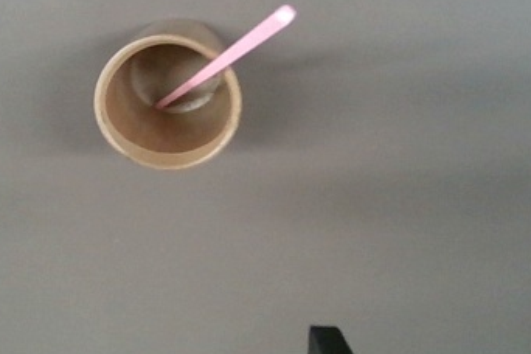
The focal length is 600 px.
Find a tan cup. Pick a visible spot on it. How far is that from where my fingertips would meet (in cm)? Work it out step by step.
Where the fingertips would meet: at (139, 340), depth ≈ 16.4 cm
Tan cup: at (180, 135), depth ≈ 40.8 cm
Ahead = object depth − fingertip depth = 40.8 − 16.4 = 24.4 cm
Right of the fingertips ≈ 1.2 cm
Down from the fingertips ≈ -5.0 cm
Total distance = √(ahead² + right² + down²) = √(24.4² + 1.2² + (-5.0)²) = 24.9 cm
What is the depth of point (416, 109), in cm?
46.6
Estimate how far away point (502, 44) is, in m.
0.45
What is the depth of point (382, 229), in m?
0.49
